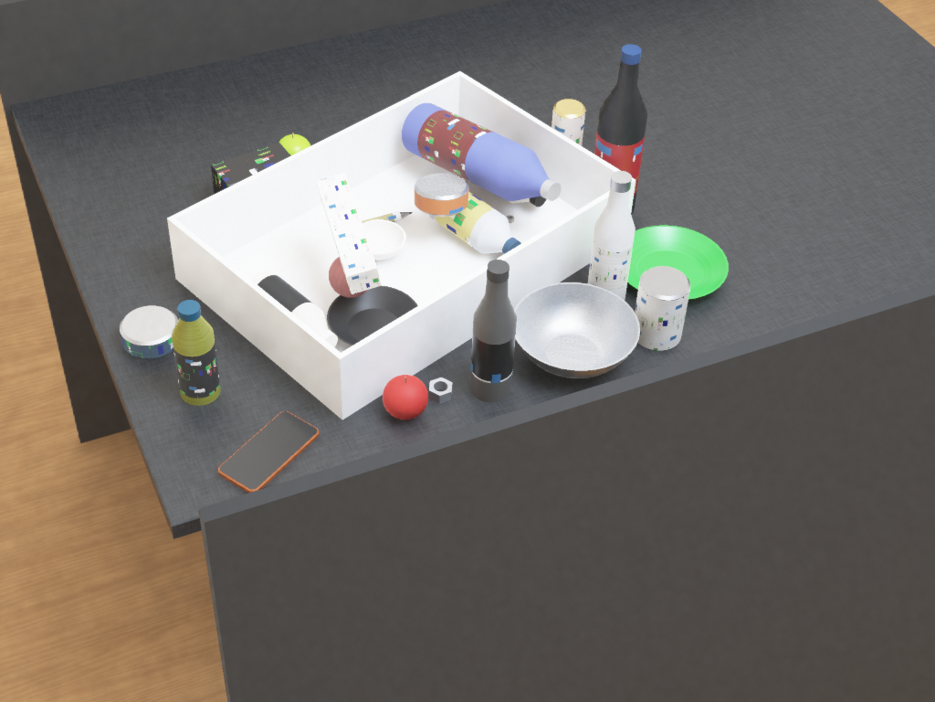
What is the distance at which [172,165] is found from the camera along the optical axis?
244.6cm

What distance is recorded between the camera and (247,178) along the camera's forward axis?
223.3 cm

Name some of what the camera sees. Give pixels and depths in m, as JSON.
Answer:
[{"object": "can", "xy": [148, 332], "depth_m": 2.104}]

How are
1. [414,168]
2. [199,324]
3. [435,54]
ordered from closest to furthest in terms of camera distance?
[199,324] < [414,168] < [435,54]

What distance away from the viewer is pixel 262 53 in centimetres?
270.1

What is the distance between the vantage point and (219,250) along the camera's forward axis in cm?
226.5

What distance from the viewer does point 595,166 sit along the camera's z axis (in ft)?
7.563

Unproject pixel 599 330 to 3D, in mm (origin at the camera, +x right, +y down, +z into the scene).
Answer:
(198, -31, 2171)

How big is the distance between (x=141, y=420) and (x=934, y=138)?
1478 mm

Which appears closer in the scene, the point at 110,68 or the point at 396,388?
the point at 396,388

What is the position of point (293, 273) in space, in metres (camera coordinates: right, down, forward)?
(-0.271, -0.120, 2.254)

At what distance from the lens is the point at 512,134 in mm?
2425

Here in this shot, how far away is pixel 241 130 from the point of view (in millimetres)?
2525

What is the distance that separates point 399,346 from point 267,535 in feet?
1.863

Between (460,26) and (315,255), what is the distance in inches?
28.56

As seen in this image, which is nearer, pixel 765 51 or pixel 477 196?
pixel 477 196

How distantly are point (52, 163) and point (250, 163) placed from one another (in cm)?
36.4

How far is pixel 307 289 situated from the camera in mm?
2230
